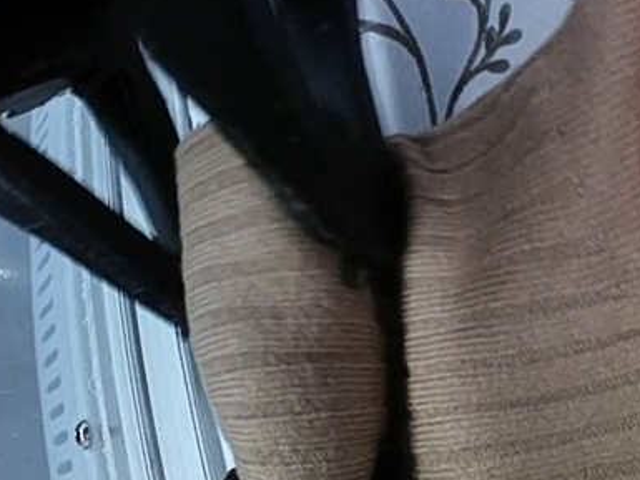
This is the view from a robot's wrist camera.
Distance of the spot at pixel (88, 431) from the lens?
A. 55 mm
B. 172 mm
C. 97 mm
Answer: B. 172 mm
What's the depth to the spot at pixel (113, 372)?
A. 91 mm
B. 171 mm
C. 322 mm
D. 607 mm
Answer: B. 171 mm
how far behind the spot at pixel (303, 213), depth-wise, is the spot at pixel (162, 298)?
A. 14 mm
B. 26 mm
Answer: B. 26 mm
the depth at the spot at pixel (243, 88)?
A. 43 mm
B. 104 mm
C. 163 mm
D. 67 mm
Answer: D. 67 mm
